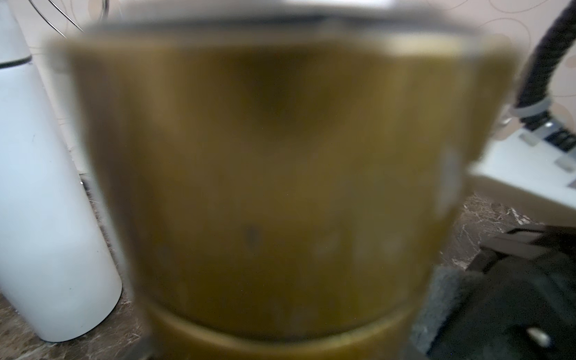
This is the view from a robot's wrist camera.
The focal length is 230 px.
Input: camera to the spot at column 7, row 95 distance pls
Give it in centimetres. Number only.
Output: 10.3
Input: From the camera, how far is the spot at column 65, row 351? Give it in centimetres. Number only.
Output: 17.7
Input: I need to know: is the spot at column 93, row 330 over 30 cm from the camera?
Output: Nope.
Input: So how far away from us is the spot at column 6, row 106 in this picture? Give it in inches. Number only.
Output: 4.1
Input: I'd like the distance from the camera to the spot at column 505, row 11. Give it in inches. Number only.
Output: 17.4
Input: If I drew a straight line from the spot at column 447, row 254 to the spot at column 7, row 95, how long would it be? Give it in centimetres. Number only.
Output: 42.3
